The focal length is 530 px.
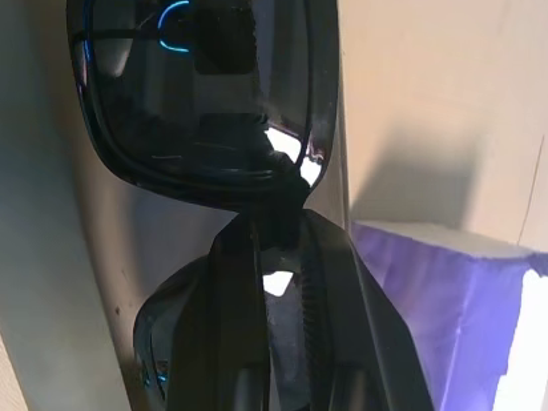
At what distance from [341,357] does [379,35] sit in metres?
0.166

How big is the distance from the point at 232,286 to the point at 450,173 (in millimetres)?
207

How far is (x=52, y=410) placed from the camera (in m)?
0.146

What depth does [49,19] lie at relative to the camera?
125 mm

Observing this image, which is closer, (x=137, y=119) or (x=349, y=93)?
(x=137, y=119)

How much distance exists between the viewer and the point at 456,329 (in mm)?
197

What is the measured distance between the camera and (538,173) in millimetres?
353

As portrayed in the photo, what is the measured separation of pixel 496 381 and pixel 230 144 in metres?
0.155

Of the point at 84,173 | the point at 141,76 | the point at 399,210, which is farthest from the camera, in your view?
the point at 399,210

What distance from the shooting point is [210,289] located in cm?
9.9

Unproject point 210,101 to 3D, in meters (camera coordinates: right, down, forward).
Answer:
(-0.013, -0.022, 0.108)

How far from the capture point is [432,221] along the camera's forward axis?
0.893ft

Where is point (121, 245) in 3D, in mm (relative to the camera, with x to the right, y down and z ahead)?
(-45, 12, 152)

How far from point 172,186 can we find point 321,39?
4.5cm

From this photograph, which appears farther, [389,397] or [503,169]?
[503,169]

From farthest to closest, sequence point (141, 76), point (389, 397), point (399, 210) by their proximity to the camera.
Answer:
point (399, 210) > point (141, 76) > point (389, 397)

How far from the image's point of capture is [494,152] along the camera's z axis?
1.001 ft

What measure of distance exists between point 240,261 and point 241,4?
5.2 cm

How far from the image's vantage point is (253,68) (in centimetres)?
10.9

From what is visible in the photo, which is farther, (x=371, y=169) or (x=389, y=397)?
(x=371, y=169)

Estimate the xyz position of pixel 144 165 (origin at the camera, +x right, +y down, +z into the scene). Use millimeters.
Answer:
(-27, -8, 109)

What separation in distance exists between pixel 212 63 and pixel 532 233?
322 millimetres

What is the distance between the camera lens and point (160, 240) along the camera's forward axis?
0.160m
